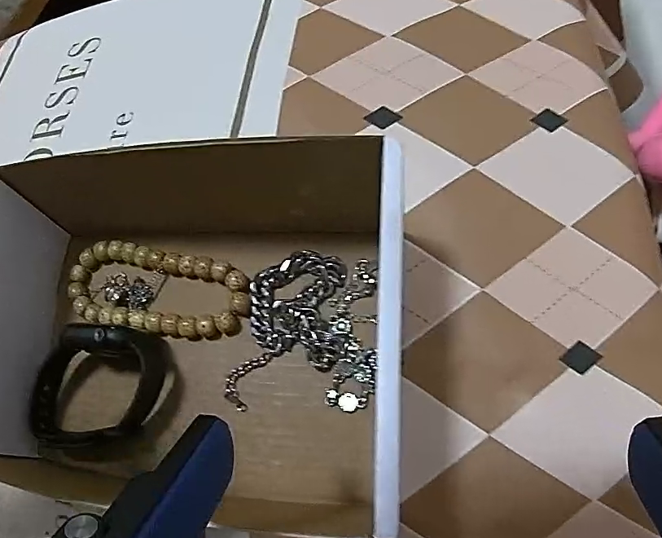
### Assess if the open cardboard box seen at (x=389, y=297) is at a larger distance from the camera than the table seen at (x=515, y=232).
no

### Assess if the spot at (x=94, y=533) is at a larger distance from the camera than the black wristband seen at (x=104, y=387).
no

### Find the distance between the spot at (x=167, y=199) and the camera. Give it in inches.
7.8 inches

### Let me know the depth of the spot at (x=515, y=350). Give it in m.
0.189 metres

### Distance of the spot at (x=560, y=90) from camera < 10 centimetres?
no

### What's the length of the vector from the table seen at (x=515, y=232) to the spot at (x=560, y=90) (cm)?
8.9 centimetres

